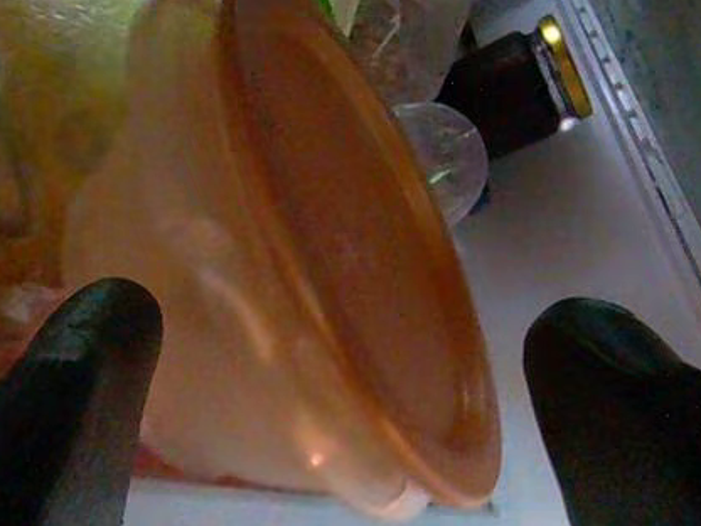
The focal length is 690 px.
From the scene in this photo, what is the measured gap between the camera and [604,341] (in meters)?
0.087

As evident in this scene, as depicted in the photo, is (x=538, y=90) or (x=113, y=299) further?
(x=538, y=90)

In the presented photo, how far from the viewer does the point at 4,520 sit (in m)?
0.057

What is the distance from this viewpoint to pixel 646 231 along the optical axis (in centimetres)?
44.6

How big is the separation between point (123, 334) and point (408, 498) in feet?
0.291

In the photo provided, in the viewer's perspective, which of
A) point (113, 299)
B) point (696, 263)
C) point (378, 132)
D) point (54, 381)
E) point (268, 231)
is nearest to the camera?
point (54, 381)

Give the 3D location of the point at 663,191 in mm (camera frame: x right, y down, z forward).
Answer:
(197, -45, 452)

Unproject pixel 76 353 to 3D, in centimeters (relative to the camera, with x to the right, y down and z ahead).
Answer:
(-3.1, 1.0, 7.5)

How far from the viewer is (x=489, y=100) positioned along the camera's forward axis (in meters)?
0.452

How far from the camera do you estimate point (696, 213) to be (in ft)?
1.452

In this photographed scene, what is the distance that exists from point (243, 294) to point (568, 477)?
0.205 ft

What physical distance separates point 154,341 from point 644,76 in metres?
0.420

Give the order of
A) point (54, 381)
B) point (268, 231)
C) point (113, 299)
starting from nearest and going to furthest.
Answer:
point (54, 381) < point (113, 299) < point (268, 231)

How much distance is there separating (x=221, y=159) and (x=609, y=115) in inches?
16.57

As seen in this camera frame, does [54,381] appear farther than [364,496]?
No

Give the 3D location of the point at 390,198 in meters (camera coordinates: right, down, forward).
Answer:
(0.013, -0.022, 0.233)

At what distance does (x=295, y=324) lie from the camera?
0.123 m

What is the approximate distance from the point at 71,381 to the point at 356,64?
0.173 m

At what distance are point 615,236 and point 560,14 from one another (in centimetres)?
18.0

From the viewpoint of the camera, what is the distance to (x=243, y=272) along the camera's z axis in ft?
0.407

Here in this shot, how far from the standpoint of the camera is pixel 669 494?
0.226 feet

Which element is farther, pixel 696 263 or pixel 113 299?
pixel 696 263

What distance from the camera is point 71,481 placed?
6.4cm
